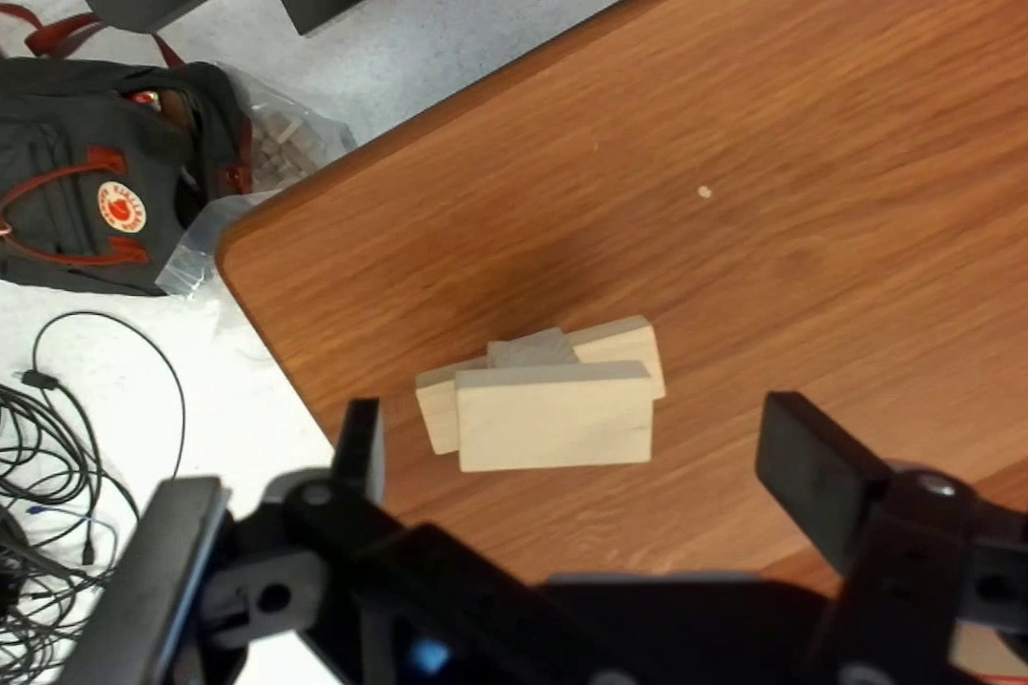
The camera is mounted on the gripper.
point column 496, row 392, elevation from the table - 86 millimetres
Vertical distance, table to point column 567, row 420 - 86 millimetres
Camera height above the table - 274 millimetres
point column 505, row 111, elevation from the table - 0 millimetres
